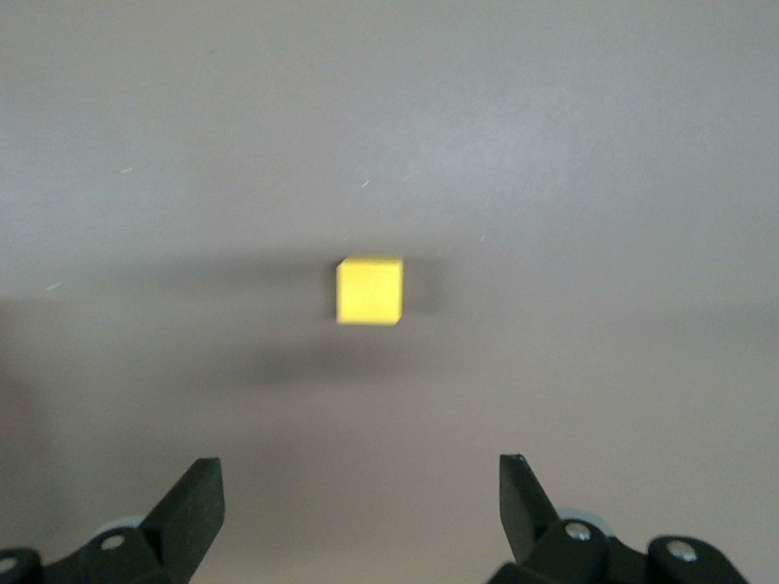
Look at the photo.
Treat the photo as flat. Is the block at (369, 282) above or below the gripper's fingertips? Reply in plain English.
The block at (369, 282) appears above the gripper's fingertips in the photo.
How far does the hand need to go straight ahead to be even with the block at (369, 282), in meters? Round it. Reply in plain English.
The remaining forward travel before the fingers are even with the block at (369, 282) is 0.22 meters.
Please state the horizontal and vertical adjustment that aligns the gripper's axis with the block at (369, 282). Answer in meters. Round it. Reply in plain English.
To center the block at (369, 282) on the tool axis, the gripper moves 0.01 meters to the left and 0.04 meters up.
